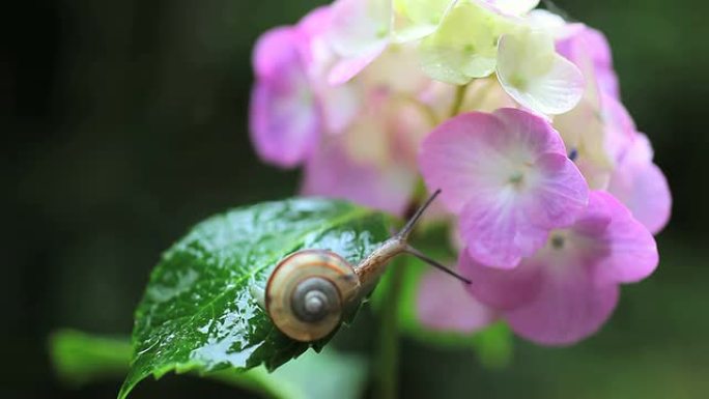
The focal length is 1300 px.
true width of the snail shell - 1.6 cm
the snail shell range from camera - 21.5 cm
real length of the pale green petal at x=538, y=74 - 1.8 cm
estimated depth of the pale green petal at x=538, y=74 - 23.6 cm
